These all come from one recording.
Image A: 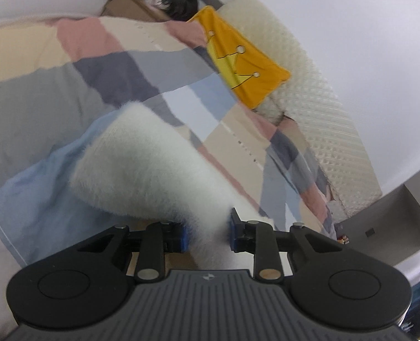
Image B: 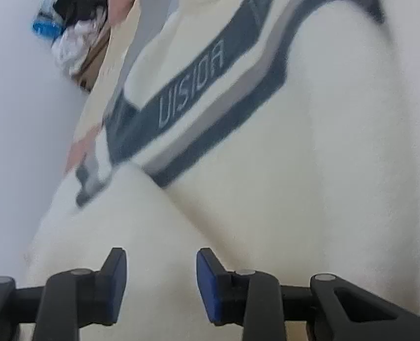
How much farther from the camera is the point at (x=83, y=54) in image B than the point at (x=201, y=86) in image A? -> 61.1 cm
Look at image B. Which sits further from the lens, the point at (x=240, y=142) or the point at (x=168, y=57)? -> the point at (x=168, y=57)
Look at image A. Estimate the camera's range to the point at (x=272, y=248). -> 7.5 cm
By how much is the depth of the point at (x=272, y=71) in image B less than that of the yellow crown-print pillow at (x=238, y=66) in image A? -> 69.8 cm
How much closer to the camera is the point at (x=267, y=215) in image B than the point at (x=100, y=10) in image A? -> 59.5 cm
